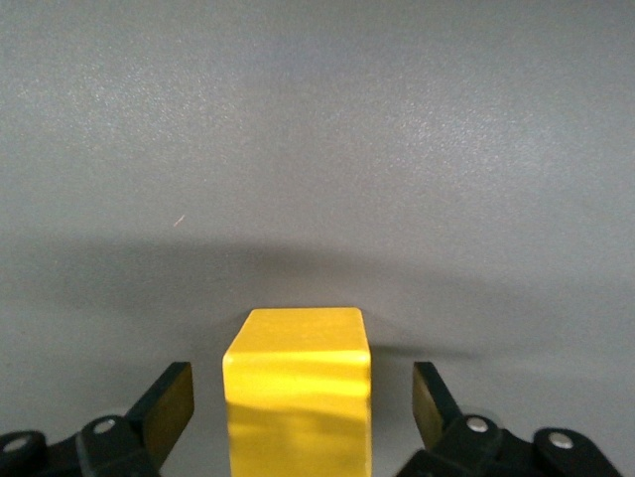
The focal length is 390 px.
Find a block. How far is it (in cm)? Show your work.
Pixel: (296, 363)
Endpoints: (224, 392), (369, 392)
Size in the image = 369 - 224 = 145 px
Physical size ≈ 4.5 cm
Depth = focal length · physical size / size in the image = 390 · 4.5 / 145 = 12.1 cm
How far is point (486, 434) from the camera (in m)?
0.100
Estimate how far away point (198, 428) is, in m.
0.177
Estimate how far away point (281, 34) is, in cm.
15.9
